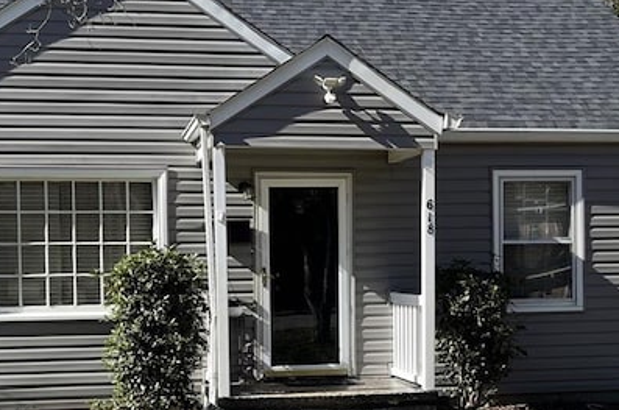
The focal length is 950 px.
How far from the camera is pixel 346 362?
10.2 meters

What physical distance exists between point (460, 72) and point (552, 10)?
2.30 metres

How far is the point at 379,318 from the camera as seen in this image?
33.6 ft

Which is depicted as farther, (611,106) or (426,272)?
(611,106)

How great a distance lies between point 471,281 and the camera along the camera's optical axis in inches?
371

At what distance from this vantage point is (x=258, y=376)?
990cm

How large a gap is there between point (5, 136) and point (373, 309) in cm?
424

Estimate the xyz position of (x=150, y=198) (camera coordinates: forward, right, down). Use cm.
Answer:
(989, -167, -7)

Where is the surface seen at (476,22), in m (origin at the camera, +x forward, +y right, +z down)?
(12.11, 2.10, -2.30)

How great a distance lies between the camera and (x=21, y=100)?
9.49 metres

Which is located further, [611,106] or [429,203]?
[611,106]

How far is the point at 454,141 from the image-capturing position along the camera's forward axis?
1033 centimetres

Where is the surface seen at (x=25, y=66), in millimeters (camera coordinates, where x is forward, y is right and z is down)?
(9518, -2878, -1408)

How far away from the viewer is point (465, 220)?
10.5 meters

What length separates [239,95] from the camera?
28.3ft

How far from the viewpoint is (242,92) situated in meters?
8.66

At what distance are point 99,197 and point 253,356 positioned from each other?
2.31 m

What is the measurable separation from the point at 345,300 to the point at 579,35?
4828 mm

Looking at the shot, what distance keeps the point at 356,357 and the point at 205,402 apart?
173cm

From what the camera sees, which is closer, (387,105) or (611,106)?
(387,105)

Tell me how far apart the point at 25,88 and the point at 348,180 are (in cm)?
347
